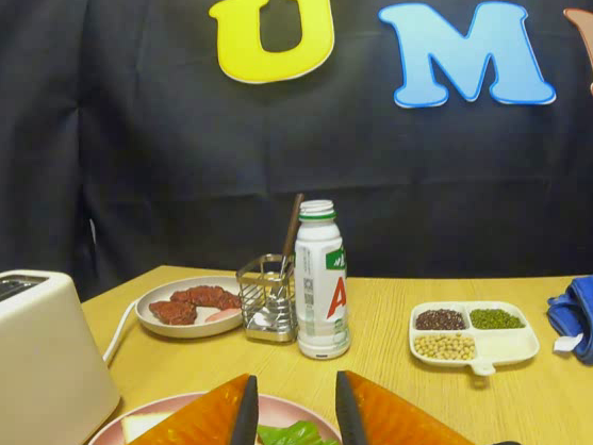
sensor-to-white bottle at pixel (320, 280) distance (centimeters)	37.7
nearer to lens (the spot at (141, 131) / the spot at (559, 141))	spot at (559, 141)
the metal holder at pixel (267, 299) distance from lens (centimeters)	46.0
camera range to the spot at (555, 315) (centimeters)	37.2
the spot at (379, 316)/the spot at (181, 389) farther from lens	spot at (379, 316)
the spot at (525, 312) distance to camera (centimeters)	42.9
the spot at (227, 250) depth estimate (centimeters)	78.9
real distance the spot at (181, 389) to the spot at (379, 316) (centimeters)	30.5
